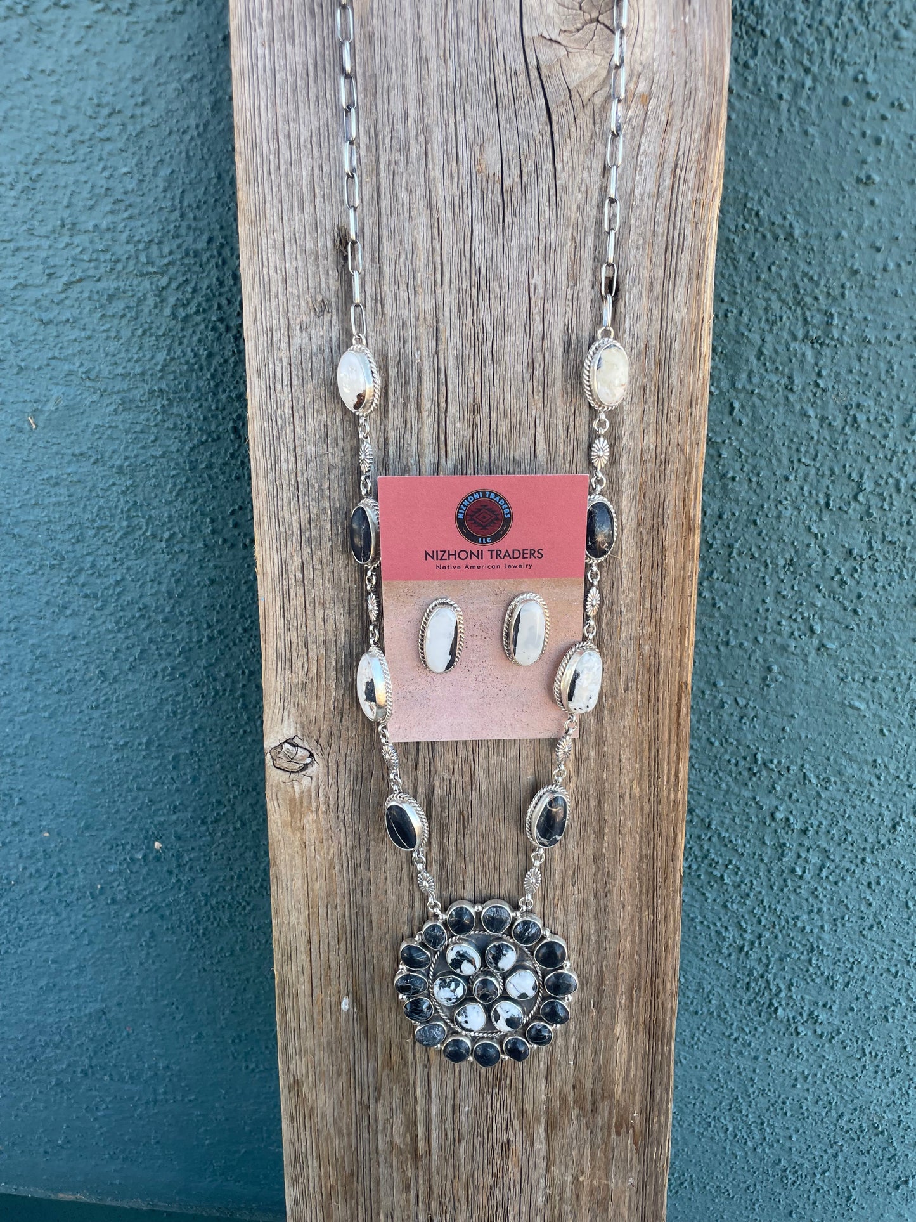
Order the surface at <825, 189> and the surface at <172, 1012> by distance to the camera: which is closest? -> The surface at <825, 189> is nearer the lens.
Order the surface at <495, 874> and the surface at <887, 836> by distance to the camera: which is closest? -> The surface at <495, 874> is nearer the lens.
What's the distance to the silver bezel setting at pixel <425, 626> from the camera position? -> About 25 cm from the camera.
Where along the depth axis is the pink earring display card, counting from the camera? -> Estimated at 26 cm.
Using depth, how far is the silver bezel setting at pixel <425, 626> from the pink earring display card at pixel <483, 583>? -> ~2 cm
